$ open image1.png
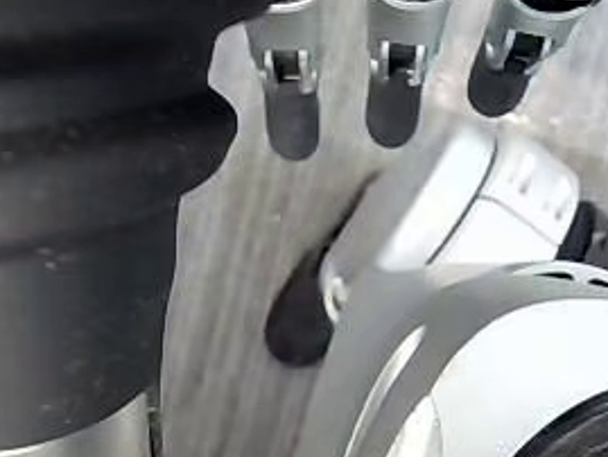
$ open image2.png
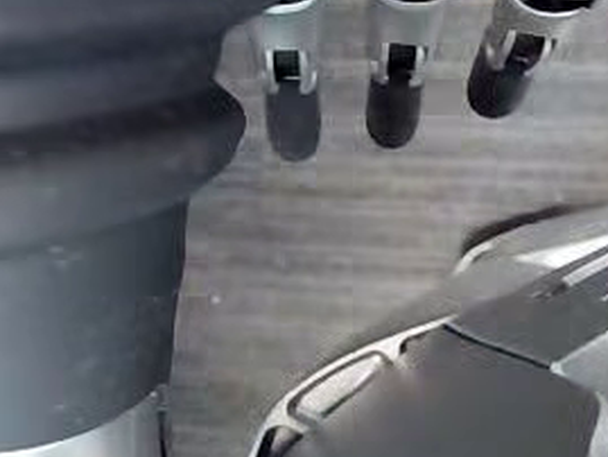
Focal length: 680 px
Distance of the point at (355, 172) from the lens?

59.1 cm

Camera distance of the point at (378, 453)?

8.1 cm

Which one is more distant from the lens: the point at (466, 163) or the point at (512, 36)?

The point at (466, 163)

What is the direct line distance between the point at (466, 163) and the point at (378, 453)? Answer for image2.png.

51.1 cm

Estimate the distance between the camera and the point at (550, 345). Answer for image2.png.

9.3 cm

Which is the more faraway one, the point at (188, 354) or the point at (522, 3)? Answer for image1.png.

The point at (188, 354)

